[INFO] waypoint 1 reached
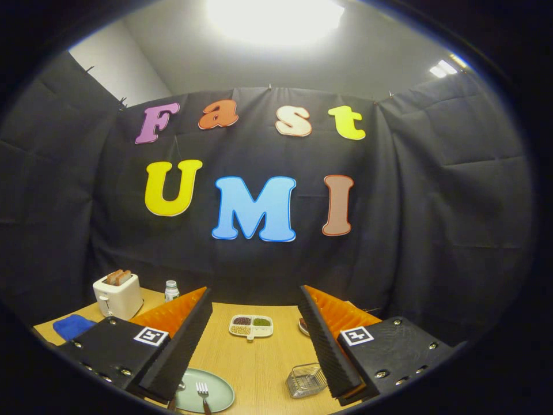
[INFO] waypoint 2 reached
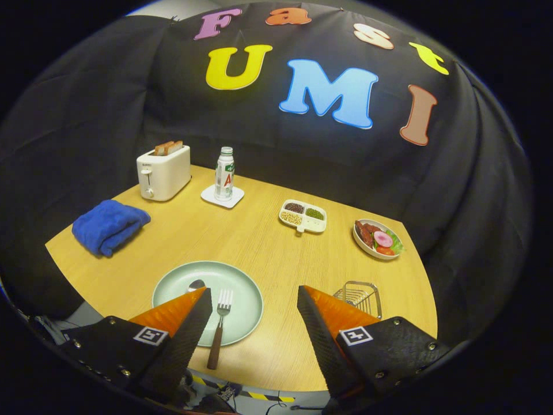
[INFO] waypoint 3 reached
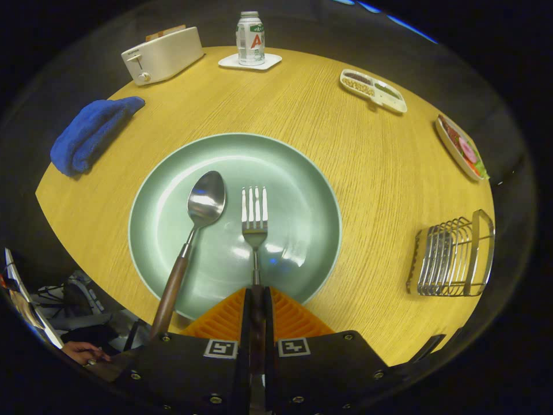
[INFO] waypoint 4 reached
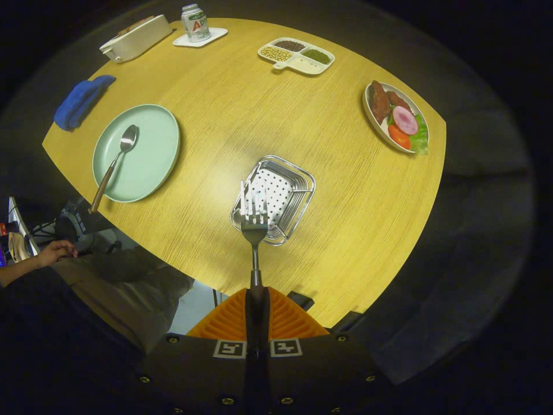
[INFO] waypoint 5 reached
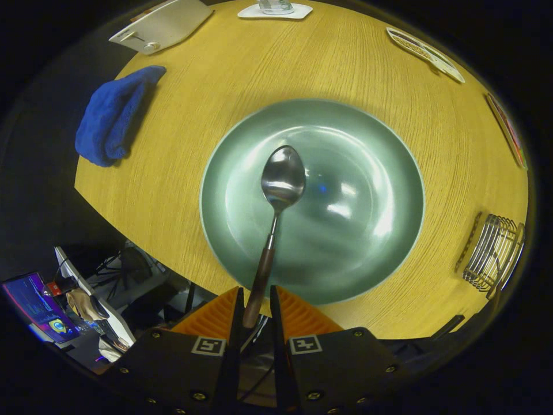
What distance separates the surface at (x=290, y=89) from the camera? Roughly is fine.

Approximately 7 in.

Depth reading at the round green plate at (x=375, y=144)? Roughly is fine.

The camera is 6 in from the round green plate at (x=375, y=144).

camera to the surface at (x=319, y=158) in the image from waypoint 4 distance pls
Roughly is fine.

That's 12 in.

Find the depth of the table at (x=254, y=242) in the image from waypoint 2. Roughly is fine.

19 in.

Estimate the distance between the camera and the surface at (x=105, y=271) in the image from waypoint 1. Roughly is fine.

I'd estimate 26 in.

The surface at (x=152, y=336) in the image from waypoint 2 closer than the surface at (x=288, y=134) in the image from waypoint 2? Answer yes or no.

Yes.

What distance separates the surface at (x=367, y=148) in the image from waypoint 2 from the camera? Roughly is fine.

Estimated at 23 in.

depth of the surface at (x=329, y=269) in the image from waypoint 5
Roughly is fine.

It's roughly 7 in from the lens.

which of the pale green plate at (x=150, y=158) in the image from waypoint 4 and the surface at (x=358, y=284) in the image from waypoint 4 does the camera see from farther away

The surface at (x=358, y=284) in the image from waypoint 4 is more distant.

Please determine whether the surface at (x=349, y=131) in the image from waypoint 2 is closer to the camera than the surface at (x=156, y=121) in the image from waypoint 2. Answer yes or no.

Yes.

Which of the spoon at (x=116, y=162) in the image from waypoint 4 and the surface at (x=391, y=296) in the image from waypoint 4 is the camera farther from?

I think the surface at (x=391, y=296) in the image from waypoint 4.

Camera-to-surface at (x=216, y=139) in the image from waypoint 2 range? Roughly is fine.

About 29 in.

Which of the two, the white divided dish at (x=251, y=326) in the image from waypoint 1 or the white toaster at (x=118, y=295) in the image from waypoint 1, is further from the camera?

Probably the white divided dish.

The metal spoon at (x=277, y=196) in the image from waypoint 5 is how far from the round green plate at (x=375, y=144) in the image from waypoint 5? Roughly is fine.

I'd say 4 in.

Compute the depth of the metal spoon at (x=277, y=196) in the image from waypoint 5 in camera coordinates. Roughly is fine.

The metal spoon at (x=277, y=196) in the image from waypoint 5 sits about 7 in away.

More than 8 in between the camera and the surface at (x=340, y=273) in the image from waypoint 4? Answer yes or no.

Yes.

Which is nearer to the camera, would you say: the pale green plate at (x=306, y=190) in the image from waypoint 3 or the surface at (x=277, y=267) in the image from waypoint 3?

The surface at (x=277, y=267) in the image from waypoint 3.

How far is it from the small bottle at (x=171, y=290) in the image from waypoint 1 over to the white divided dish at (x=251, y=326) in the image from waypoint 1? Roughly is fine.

13 in or so.

